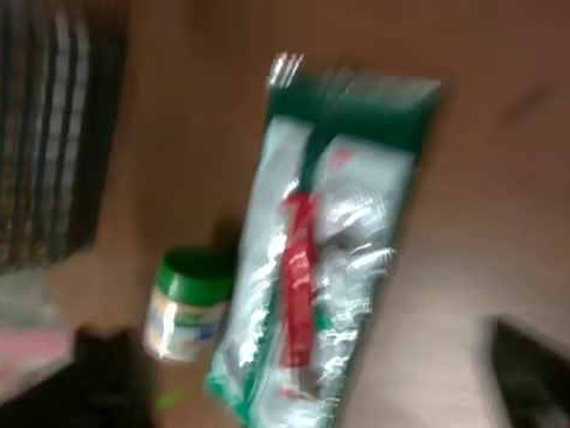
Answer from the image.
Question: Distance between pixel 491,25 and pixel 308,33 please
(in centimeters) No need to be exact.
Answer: about 14 cm

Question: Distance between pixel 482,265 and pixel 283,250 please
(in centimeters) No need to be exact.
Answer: about 14 cm

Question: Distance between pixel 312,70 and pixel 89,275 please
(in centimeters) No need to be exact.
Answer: about 52 cm

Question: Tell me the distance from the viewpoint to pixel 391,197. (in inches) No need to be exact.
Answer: about 9 in

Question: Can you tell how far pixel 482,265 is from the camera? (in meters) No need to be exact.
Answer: about 0.20 m

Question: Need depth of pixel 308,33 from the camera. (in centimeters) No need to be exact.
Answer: about 29 cm

